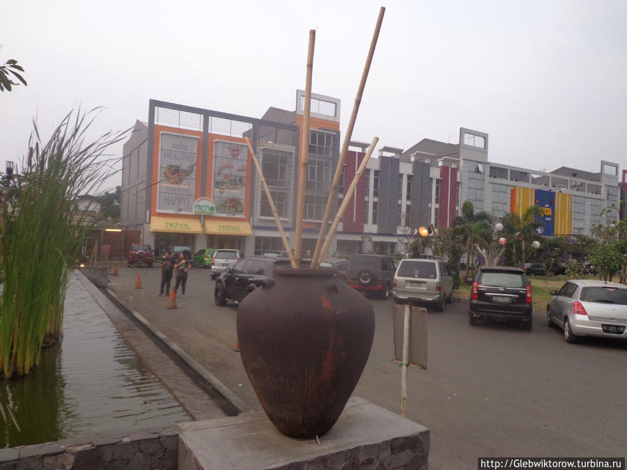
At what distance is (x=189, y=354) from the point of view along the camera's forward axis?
7473mm

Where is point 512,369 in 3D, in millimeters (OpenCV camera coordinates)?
(3226, 2181, 7406)

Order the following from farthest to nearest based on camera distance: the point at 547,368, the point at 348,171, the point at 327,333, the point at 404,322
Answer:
1. the point at 348,171
2. the point at 547,368
3. the point at 404,322
4. the point at 327,333

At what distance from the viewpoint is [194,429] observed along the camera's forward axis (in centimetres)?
349

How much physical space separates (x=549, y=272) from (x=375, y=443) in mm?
38848

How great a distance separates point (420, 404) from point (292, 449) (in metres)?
2.74

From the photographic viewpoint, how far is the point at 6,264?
15.0 feet

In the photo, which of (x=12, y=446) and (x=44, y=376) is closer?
(x=12, y=446)

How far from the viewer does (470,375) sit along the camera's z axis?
22.7ft

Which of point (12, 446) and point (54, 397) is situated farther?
point (54, 397)

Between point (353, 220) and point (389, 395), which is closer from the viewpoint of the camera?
point (389, 395)

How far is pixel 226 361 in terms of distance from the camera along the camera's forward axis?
728cm

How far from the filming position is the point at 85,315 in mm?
9531

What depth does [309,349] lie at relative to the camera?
10.0ft

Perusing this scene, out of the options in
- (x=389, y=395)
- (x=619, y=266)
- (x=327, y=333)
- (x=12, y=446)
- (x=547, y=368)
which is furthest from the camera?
(x=619, y=266)

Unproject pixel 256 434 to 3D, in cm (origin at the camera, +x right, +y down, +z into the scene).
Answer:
(-43, 150, 342)

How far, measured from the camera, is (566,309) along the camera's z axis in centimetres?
1012

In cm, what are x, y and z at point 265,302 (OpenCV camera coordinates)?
(-34, 48, 322)

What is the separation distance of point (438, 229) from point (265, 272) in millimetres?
14865

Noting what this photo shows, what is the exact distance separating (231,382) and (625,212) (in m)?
77.6

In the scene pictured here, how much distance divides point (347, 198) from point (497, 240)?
74.2 ft

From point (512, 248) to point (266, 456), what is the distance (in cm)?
2655

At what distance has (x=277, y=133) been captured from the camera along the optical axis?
4472cm
